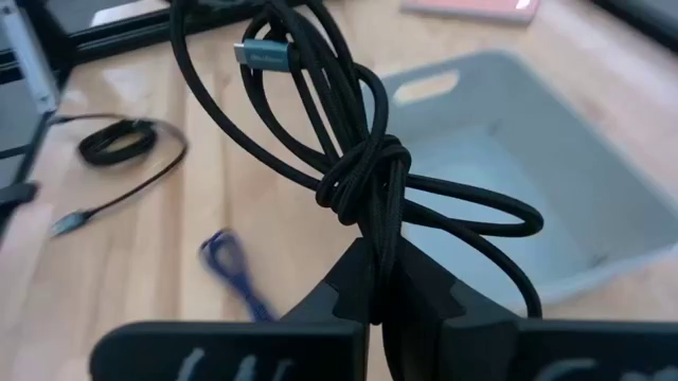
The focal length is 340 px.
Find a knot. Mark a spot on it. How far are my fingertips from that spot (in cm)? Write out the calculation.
Where the fingertips would meet: at (373, 251), depth ≈ 10.9 cm
Knot: at (366, 163), depth ≈ 10.1 cm
Ahead = object depth - fingertip depth = 10.1 - 10.9 = -0.8 cm
Right of the fingertips ≈ -0.3 cm
Down from the fingertips ≈ -2.7 cm
Distance = sqrt(ahead^2 + right^2 + down^2) = sqrt((-0.8)^2 + (-0.3)^2 + (-2.7)^2) = 2.8 cm
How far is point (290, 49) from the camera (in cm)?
11.1
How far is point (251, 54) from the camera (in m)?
0.115
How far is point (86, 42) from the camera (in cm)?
52.1
